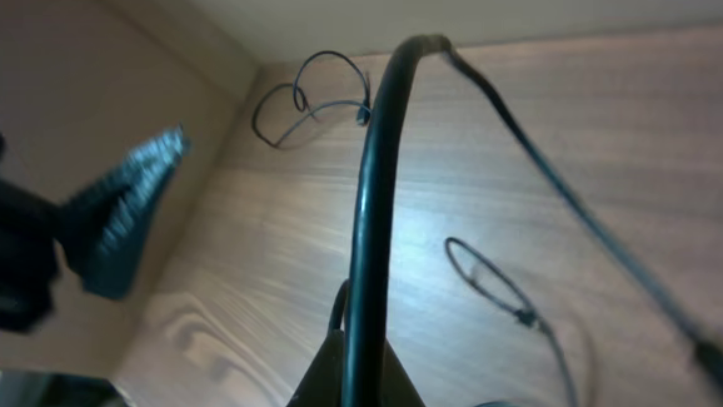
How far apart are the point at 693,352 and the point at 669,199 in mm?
149

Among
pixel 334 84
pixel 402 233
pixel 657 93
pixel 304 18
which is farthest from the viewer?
pixel 334 84

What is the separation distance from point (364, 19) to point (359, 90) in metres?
0.12

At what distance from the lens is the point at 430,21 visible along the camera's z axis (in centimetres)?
62.9

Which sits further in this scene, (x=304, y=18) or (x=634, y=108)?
(x=304, y=18)

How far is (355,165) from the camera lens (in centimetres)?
68.5

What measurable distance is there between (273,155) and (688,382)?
0.71m

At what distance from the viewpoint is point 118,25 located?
76.9cm

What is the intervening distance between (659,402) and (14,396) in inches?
97.15

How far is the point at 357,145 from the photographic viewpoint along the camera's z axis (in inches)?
27.62

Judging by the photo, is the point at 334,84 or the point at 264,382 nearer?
the point at 264,382

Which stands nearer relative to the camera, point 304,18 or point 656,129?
point 656,129

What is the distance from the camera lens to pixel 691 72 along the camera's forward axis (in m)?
0.45

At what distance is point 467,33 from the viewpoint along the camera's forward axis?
24.54 inches

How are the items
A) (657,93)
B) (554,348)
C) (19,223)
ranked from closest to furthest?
1. (19,223)
2. (554,348)
3. (657,93)

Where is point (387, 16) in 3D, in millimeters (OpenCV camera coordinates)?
(42, -302, 654)

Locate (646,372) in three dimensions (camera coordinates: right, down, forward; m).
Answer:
(0.264, 0.157, 0.376)

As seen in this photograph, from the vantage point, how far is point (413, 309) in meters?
0.53

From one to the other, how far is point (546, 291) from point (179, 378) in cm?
64.8

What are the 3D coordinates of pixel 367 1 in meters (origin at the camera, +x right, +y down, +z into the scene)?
(0.009, -0.320, 0.639)

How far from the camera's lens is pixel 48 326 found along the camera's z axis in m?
0.76

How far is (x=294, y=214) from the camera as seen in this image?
0.72 metres

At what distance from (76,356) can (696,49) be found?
1.11m
